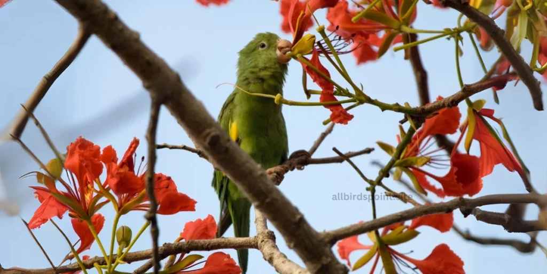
> Distance to the spot at pixel (468, 168) exceeds distance to the spot at pixel (239, 158) by how much?
13.4cm
> Is the red flower at (137, 184) at a shallower depth than the spot at pixel (144, 55)? Reply YES or NO.
NO
> Calculate the distance from the red flower at (137, 184) to the spot at pixel (144, 55).
17.3cm
> How much distance separates the camera from the spot at pixel (474, 167)?
63.9cm
> Distance of the spot at pixel (239, 158) relative to the spot at pixel (474, 167)?
24.1cm
